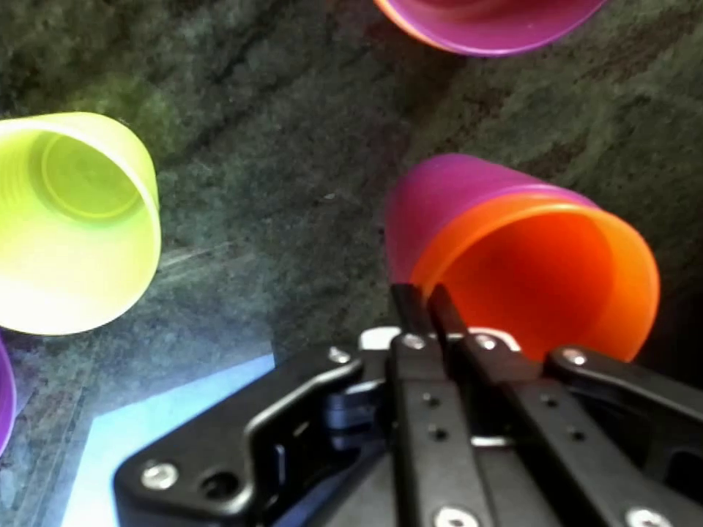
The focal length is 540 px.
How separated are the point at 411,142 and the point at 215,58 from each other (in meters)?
0.105

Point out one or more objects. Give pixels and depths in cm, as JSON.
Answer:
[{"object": "magenta cup", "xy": [439, 201], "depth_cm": 18.8}, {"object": "orange cup", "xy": [548, 270], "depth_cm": 22.2}]

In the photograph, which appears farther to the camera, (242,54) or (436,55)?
(436,55)

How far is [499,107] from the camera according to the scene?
0.933 ft

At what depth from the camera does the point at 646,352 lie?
373 mm

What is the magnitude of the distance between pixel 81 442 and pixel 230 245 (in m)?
0.153

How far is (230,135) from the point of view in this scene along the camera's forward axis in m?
0.258

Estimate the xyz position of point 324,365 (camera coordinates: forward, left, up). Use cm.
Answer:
(11.5, 0.6, -2.2)

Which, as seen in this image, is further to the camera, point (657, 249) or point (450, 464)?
point (657, 249)

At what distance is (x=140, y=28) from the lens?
0.230 metres

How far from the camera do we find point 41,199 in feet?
0.799

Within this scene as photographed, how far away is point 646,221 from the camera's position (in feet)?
1.101

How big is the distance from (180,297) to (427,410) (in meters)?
0.218

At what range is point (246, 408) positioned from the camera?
0.100 m

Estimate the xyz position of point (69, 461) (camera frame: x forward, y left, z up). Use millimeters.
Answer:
(313, 169, -119)

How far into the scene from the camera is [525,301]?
22.6cm

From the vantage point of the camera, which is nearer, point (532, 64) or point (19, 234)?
point (19, 234)

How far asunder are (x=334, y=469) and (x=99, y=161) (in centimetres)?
19.6
